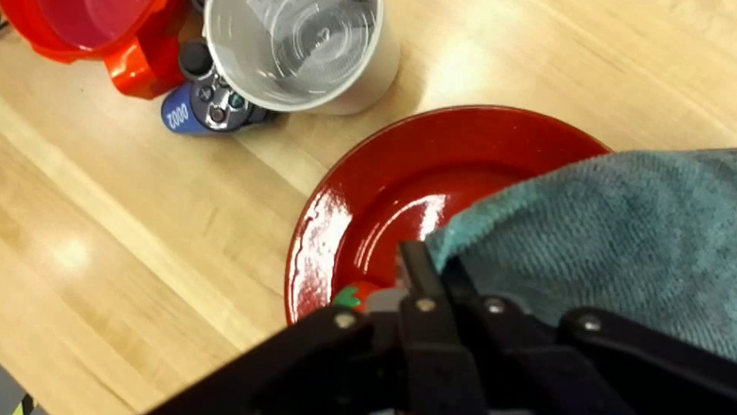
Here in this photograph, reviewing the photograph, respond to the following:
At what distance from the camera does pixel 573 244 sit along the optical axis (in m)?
0.185

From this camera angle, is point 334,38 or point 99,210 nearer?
point 334,38

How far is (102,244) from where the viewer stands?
0.461 metres

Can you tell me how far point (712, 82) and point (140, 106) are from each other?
0.401 metres

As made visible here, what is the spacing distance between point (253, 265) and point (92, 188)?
0.522ft

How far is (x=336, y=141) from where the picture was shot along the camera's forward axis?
16.18 inches

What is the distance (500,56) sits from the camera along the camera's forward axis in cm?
38.5

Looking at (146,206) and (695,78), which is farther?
(146,206)

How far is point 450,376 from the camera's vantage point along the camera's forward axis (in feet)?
0.313

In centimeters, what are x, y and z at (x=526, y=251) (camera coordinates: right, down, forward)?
(4.9, 1.4, 17.9)

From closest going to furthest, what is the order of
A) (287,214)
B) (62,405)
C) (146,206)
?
(287,214) → (146,206) → (62,405)

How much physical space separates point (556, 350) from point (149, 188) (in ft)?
1.329

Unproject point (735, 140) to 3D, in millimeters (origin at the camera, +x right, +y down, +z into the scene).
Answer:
(219, -40, 358)

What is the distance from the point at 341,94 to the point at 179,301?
0.802ft

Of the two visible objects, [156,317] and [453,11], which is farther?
[156,317]

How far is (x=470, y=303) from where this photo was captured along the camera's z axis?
132 mm

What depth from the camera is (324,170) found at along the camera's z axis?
0.414 m

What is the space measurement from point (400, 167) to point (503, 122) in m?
0.071

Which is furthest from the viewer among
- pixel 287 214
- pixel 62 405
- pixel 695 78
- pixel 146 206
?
pixel 62 405

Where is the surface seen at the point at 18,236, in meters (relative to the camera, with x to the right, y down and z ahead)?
(-0.311, 0.026, 0.482)

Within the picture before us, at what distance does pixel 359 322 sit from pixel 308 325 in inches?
0.42

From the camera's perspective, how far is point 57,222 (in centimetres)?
47.1

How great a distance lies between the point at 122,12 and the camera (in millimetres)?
432
